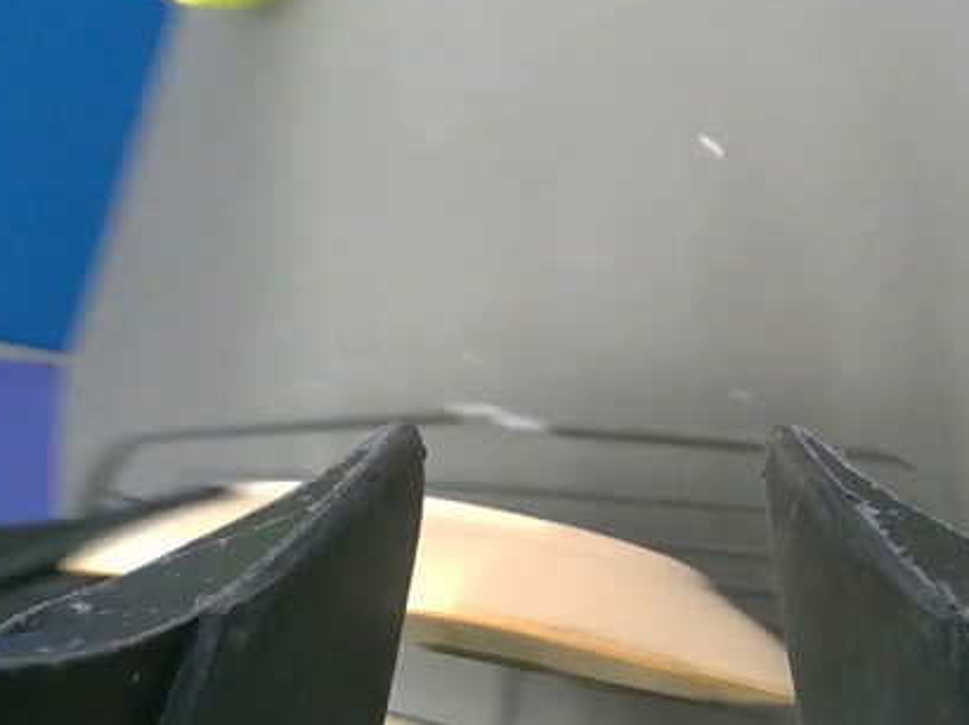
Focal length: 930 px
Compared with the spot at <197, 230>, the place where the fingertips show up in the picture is lower.
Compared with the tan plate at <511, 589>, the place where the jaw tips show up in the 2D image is higher.
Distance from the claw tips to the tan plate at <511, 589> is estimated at 0.06 m.
